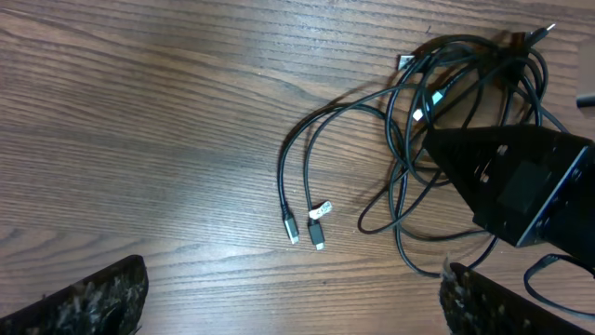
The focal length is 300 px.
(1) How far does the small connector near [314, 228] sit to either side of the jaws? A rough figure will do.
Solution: right by 16mm
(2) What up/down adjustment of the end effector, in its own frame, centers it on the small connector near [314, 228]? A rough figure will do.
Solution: down by 108mm
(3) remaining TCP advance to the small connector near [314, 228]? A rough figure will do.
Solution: 165mm
